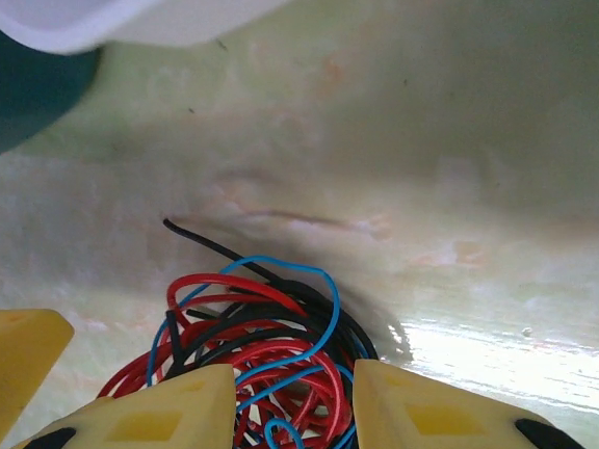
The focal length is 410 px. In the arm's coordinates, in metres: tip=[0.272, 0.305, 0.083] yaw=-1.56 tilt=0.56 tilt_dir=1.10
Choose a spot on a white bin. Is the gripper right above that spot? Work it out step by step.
White bin: pixel (62, 14)
Going straight down, the gripper lands at: (382, 288)
Error right in the image ≈ -0.087 m
Error up in the image ≈ 0.097 m
Image right, in the arm's axes = (cos(yaw), sin(yaw)) = (cos(-1.56), sin(-1.56)) = (0.011, -1.000)
Image up, in the arm's axes = (-sin(yaw), cos(yaw)) = (1.000, 0.011)
Move = error right * image right + error up * image up = -0.087 * (0.011, -1.000) + 0.097 * (1.000, 0.011) = (0.096, 0.088) m
New position = tip + move = (0.272, 0.305) + (0.096, 0.088) = (0.368, 0.393) m
Distance to move = sqrt(0.096^2 + 0.088^2) = 0.130 m
Lined up (within 0.02 m)? 0.130 >= 0.02, so no
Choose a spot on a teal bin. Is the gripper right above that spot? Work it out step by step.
Teal bin: pixel (11, 89)
Going straight down, the gripper lands at: (382, 288)
Error right in the image ≈ -0.133 m
Error up in the image ≈ 0.078 m
Image right, in the arm's axes = (cos(yaw), sin(yaw)) = (cos(-1.56), sin(-1.56)) = (0.011, -1.000)
Image up, in the arm's axes = (-sin(yaw), cos(yaw)) = (1.000, 0.011)
Move = error right * image right + error up * image up = -0.133 * (0.011, -1.000) + 0.078 * (1.000, 0.011) = (0.077, 0.134) m
New position = tip + move = (0.272, 0.305) + (0.077, 0.134) = (0.349, 0.439) m
Distance to move = sqrt(0.077^2 + 0.134^2) = 0.155 m
Lined up (within 0.02 m)? 0.155 >= 0.02, so no
